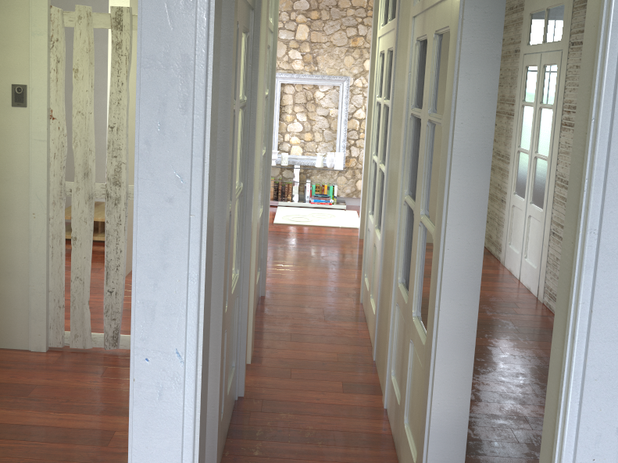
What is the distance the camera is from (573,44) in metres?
5.35

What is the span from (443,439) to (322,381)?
62.2 inches

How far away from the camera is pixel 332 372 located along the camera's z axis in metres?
4.29

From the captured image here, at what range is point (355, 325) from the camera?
5.10 metres

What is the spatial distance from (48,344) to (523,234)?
4.21 metres

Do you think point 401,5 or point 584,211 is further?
point 401,5

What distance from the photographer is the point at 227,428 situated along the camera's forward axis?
3.49m

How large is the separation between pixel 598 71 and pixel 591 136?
113 mm

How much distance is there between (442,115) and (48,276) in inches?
107

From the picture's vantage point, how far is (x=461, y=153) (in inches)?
94.4

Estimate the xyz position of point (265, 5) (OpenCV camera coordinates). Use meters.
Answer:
(-0.25, -1.29, 3.85)

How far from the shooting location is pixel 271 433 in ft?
11.6

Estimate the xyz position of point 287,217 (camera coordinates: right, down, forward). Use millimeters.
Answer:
(-266, -180, 8697)

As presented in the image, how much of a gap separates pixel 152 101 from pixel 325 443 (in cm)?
263

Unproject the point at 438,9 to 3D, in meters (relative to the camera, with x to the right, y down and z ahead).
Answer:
(0.53, -0.90, 2.77)

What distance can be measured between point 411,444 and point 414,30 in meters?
1.94

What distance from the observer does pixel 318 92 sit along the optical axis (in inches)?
372

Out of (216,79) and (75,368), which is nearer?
(216,79)

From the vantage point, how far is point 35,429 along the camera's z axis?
11.2 ft

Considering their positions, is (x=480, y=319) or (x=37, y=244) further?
(x=480, y=319)

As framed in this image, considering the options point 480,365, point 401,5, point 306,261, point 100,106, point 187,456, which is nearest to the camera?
point 187,456

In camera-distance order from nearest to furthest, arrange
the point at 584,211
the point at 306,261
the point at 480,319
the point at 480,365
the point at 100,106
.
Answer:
1. the point at 584,211
2. the point at 480,365
3. the point at 480,319
4. the point at 306,261
5. the point at 100,106

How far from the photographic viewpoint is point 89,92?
13.1 feet
